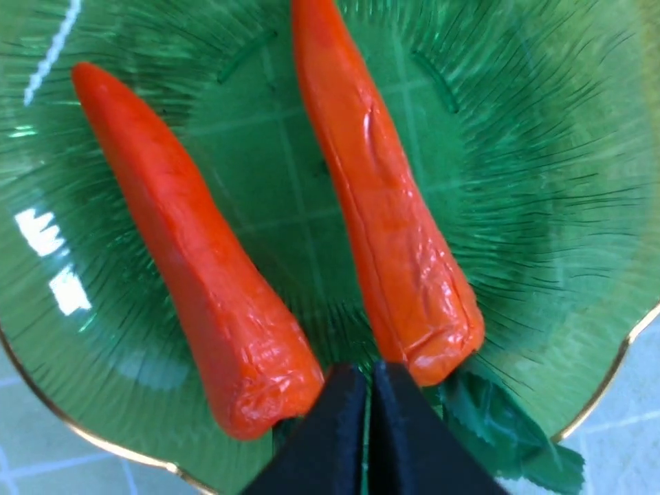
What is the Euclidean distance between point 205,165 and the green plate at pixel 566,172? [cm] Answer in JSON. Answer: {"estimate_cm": 13.4}
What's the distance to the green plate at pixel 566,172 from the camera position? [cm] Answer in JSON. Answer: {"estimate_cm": 22.9}
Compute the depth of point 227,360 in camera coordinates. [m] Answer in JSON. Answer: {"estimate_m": 0.199}
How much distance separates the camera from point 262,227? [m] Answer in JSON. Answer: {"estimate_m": 0.236}
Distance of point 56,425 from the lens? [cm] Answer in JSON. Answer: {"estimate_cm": 25.3}
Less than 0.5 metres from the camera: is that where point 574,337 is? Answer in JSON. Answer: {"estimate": true}
